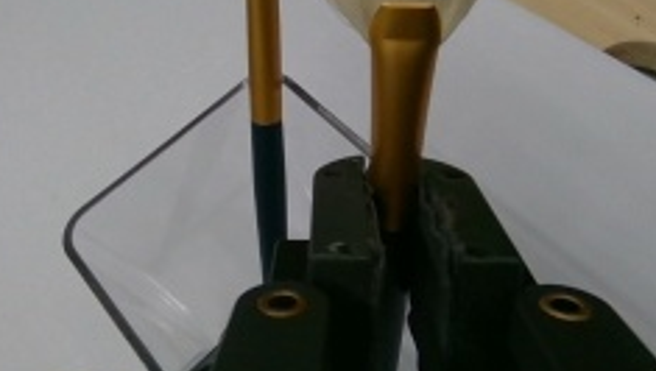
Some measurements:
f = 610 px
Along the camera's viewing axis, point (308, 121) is 25.6 cm out.
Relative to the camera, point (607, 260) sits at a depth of 21.4 cm.
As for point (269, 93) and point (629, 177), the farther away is point (629, 177).
